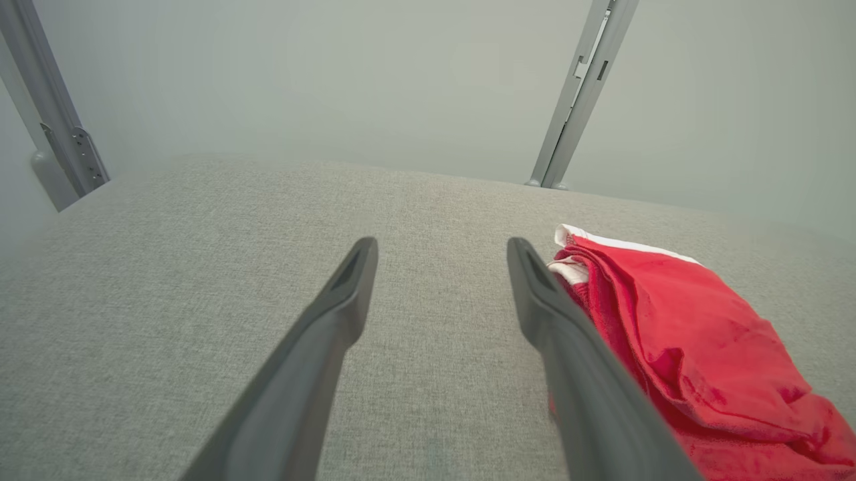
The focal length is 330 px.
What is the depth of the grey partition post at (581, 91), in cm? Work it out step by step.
Real size ≈ 7.3 cm
Edges: (563, 84), (596, 98)
Size in pixels = √((596 - 563)² + (98 - 84)²) = 36 px
Depth = focal length × real size / size in pixels = 330 × 7.3 / 36 = 66.9 cm
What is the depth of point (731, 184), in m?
0.729
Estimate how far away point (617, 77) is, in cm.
60.5
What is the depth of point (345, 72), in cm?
60.4
